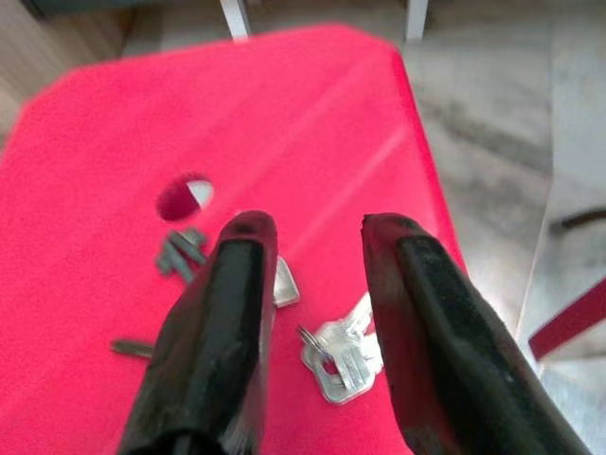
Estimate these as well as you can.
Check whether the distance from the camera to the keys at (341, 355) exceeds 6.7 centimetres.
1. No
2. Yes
2
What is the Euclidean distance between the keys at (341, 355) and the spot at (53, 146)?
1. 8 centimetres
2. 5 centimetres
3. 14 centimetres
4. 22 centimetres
4
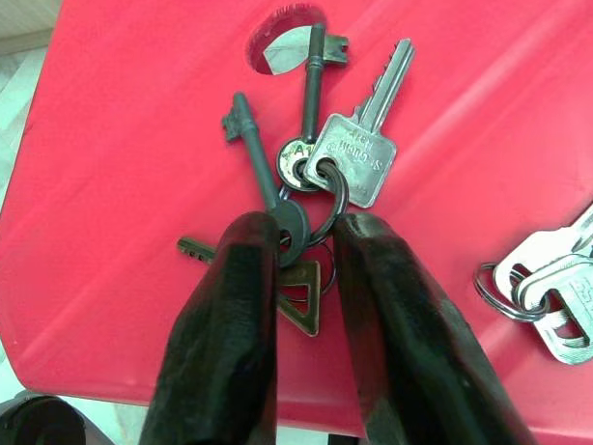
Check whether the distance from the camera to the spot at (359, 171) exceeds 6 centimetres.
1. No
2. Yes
2
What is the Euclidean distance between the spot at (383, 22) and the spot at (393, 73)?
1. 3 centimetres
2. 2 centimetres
1
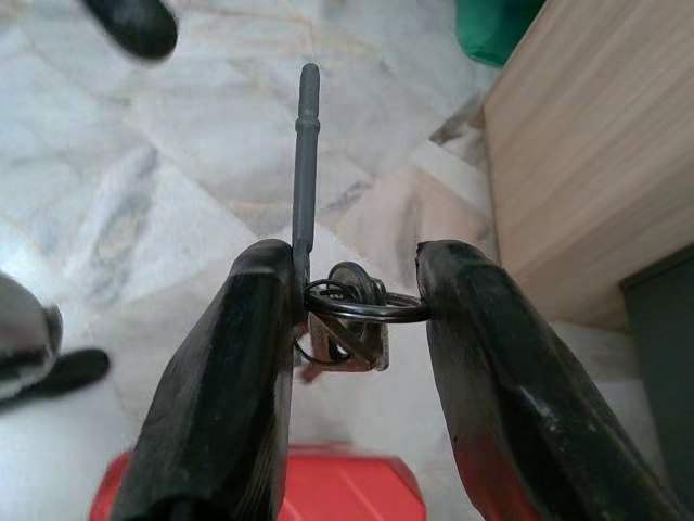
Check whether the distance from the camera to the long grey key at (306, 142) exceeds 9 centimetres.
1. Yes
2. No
1
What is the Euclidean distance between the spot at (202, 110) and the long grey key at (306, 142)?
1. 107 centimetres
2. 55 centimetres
1
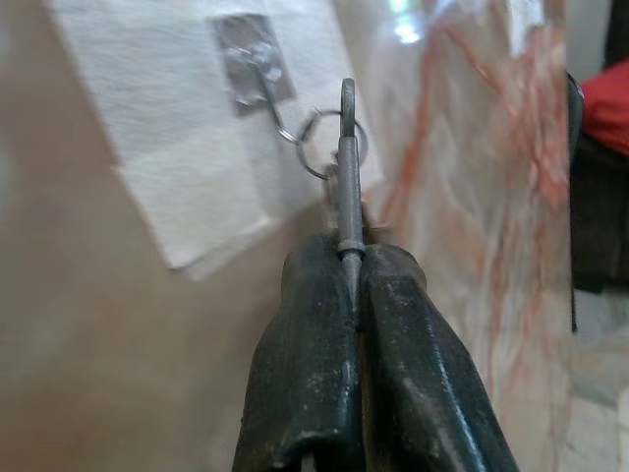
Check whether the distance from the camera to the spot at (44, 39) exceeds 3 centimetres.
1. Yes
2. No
1
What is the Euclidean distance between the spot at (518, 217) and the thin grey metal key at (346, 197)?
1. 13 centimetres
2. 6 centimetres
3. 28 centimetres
3
